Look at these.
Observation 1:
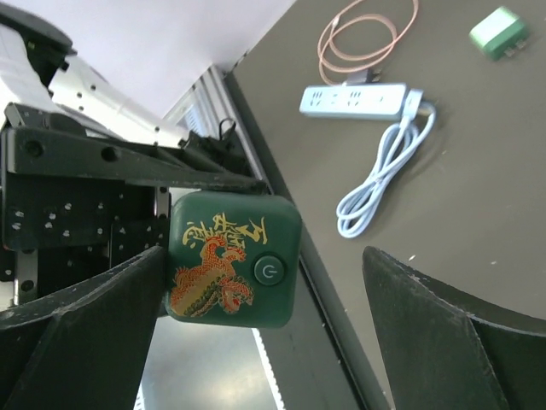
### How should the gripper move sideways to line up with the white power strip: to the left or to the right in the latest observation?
right

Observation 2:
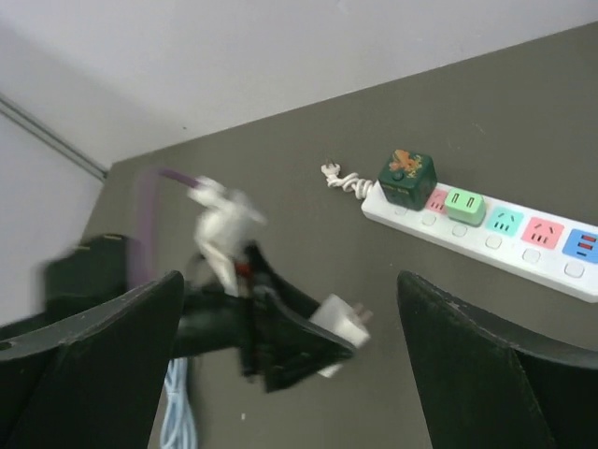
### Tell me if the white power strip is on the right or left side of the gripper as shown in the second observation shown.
right

